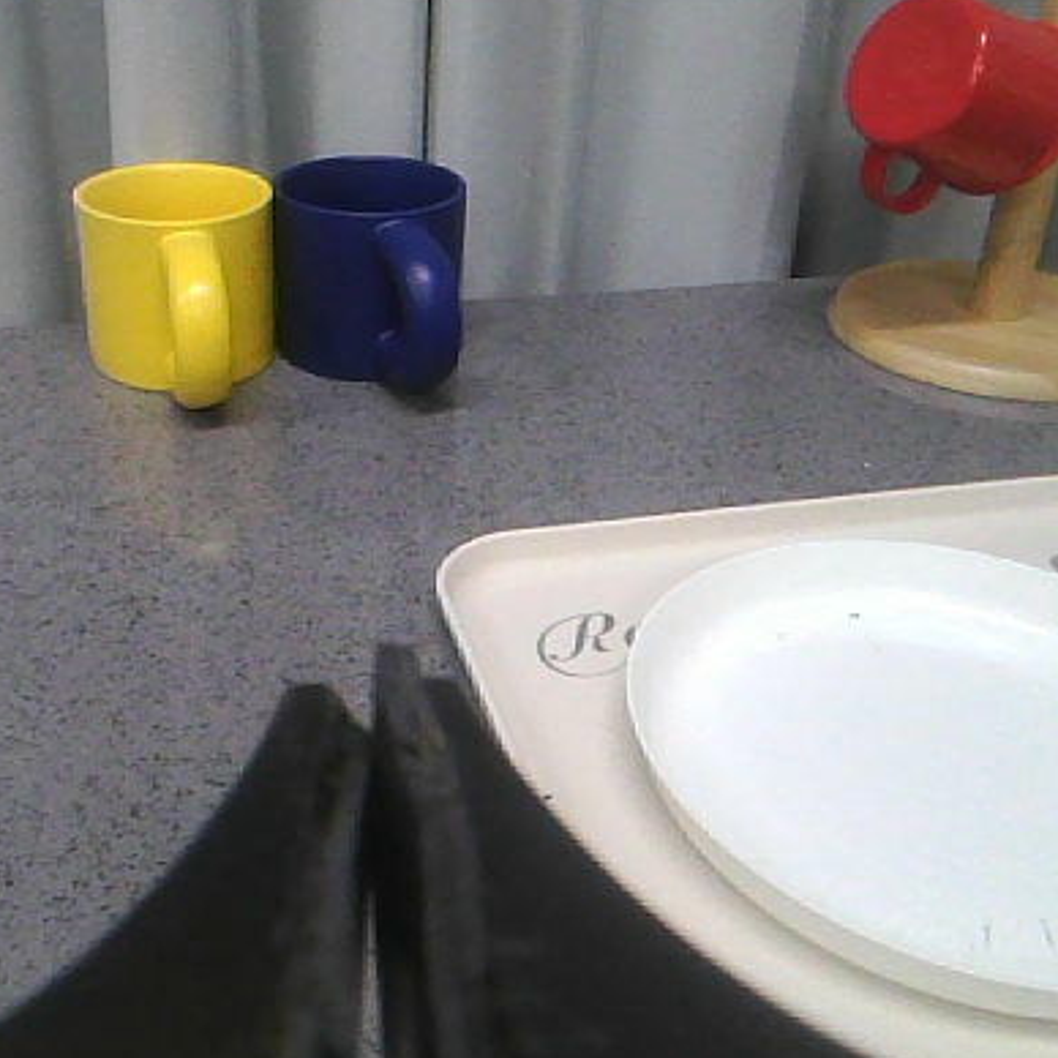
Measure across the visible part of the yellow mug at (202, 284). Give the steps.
Actual size ≈ 8.2 cm
Edges: (85, 284), (271, 284)
Apparent size = 271 − 85 = 186 px
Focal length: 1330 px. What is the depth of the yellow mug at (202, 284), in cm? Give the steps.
Depth = focal length × actual size ÷ apparent size = 1330 × 8.2 ÷ 186 = 58.6 cm
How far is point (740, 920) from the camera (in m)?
0.34
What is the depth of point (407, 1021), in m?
0.09
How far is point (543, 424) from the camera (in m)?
0.58
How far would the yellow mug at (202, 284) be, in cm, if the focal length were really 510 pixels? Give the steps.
Depth = focal length × actual size ÷ apparent size = 510 × 8.2 ÷ 186 = 22.5 cm
